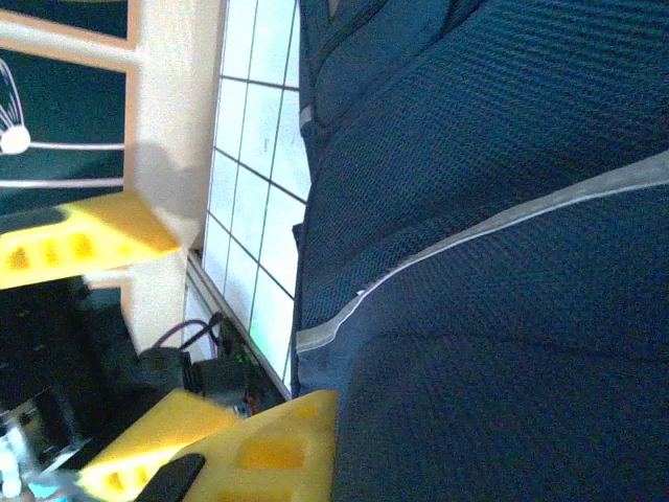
Of the spot at 181,327 and the spot at 225,384, the more distant from the viewpoint is the spot at 181,327.
Of the spot at 285,138 and the spot at 28,116, the more distant from the viewpoint is the spot at 28,116.
Of the spot at 96,261 and the spot at 97,388, the more distant from the viewpoint is the spot at 97,388.
The spot at 181,27 lies at roughly 609mm from the camera.
The 3D distance between the spot at 225,384 and the spot at 181,27 comes to 515mm.
